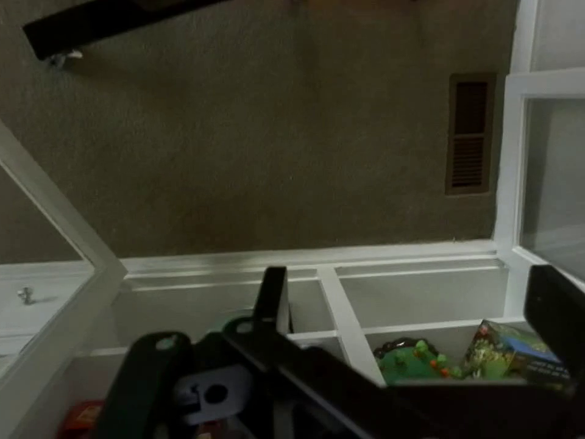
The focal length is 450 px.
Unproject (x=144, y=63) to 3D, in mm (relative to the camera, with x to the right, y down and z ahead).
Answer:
(-348, -369, 1087)

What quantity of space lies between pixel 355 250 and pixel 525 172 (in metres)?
0.471

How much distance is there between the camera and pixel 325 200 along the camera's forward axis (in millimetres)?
1189

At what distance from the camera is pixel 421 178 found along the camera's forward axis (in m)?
1.175

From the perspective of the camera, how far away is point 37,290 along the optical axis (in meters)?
1.053

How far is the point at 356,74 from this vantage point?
1.096 metres

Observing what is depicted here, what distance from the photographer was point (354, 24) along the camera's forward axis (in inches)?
41.84

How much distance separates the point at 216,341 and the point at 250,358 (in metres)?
0.017

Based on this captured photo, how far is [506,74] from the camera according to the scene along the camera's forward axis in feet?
3.628

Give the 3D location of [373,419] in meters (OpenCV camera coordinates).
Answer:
(0.014, 0.034, 0.076)

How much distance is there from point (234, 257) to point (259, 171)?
0.799 feet

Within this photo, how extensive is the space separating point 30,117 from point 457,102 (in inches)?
41.58

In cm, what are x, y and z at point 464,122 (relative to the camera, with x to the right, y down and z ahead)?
(44.7, -25.2, 113.5)

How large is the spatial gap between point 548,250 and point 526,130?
287 mm

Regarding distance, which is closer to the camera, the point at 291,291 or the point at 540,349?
the point at 540,349

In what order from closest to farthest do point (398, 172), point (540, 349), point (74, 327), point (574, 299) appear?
point (574, 299) → point (540, 349) → point (74, 327) → point (398, 172)

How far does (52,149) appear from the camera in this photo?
1157mm

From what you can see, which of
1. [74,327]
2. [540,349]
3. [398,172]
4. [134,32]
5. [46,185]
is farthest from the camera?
[398,172]

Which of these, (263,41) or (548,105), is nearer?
(548,105)

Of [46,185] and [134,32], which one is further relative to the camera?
[134,32]

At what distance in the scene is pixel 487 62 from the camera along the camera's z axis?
1.095 m

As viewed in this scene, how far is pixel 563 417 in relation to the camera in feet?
0.246

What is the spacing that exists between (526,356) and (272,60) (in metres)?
0.846
